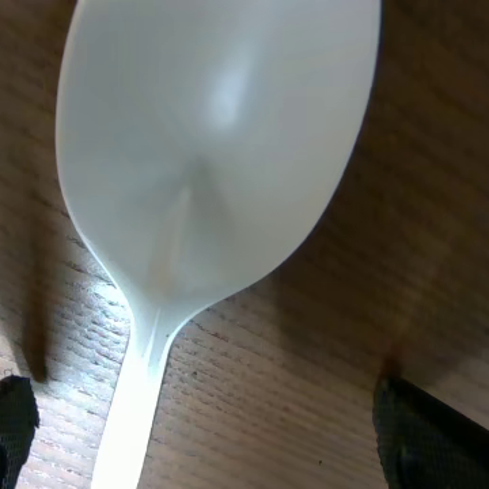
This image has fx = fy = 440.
In the wrist camera image, pointing straight at the white plastic utensil at x=215, y=87 requires the gripper to move up.
Lining my fingers up with the white plastic utensil at x=215, y=87 takes a sideways move of 3 mm to the right.
